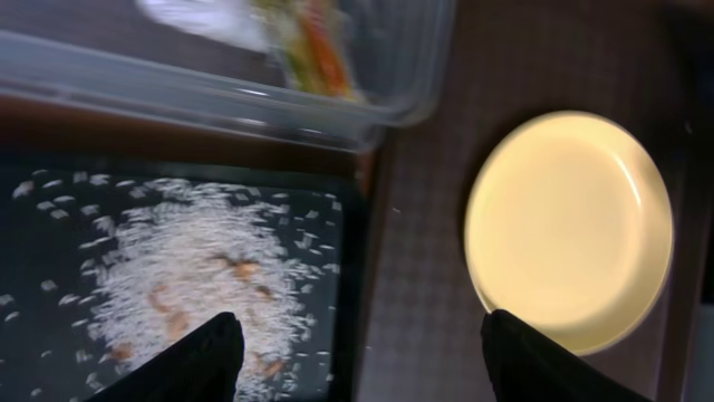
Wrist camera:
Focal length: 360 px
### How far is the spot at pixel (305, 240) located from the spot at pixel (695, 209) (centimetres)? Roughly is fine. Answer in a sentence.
The estimated distance from the spot at pixel (695, 209) to the spot at pixel (305, 240) is 35 centimetres.

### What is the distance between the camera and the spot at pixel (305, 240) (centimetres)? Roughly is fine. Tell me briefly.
The spot at pixel (305, 240) sits 25 centimetres from the camera.

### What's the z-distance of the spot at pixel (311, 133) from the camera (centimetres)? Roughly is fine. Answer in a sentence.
Measured from the camera, the spot at pixel (311, 133) is 25 centimetres away.

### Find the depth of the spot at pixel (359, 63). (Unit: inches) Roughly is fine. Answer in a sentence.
The camera sees the spot at pixel (359, 63) at a depth of 10 inches.

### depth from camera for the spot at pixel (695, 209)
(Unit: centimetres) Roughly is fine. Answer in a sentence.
The distance between the lens and the spot at pixel (695, 209) is 33 centimetres.

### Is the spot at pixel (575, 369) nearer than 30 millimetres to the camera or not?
No

